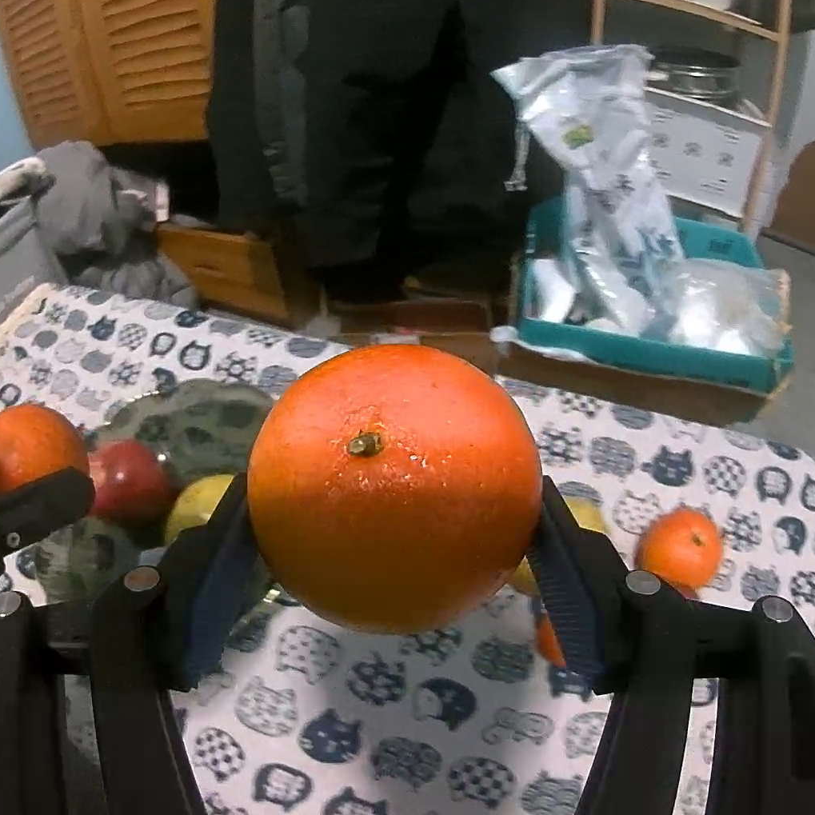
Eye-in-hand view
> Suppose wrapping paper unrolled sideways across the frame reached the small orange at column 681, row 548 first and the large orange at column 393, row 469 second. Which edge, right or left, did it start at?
right
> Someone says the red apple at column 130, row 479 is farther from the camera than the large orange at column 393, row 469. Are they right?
yes
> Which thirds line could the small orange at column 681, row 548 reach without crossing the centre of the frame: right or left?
right
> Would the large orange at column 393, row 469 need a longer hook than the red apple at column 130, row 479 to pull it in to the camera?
no
